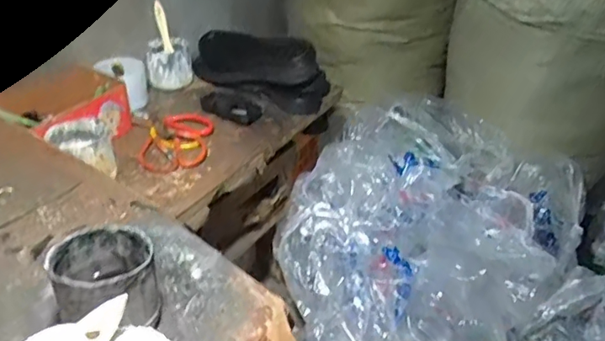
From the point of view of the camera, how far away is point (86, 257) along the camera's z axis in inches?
20.80

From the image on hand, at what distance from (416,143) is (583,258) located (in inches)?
26.58

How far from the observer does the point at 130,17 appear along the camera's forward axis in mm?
1116

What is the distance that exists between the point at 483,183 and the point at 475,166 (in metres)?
0.05

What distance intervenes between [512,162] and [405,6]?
0.48 m

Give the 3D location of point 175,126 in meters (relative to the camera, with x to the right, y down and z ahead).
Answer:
(-0.227, -0.078, 0.939)

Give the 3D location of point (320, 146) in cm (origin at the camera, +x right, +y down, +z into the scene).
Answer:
(4.7, -6.2, 138.8)

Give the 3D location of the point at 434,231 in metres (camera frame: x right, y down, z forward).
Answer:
(0.279, 0.128, 1.100)

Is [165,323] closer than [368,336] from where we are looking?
Yes

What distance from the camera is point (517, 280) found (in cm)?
109.4

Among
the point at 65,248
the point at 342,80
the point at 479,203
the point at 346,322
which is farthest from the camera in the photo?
the point at 342,80

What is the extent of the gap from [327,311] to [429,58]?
81.1cm

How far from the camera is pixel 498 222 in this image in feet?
3.95

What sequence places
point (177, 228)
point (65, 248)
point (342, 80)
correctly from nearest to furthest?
1. point (65, 248)
2. point (177, 228)
3. point (342, 80)

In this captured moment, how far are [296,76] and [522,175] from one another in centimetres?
63.1

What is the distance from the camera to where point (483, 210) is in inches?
47.97

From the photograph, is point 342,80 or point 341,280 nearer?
point 341,280

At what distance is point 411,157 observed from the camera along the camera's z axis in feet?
3.80

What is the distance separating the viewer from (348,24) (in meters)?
1.33

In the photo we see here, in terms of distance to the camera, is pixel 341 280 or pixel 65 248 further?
pixel 341 280

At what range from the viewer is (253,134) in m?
0.97

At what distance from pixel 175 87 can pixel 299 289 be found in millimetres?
490

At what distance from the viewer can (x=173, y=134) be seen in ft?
3.03
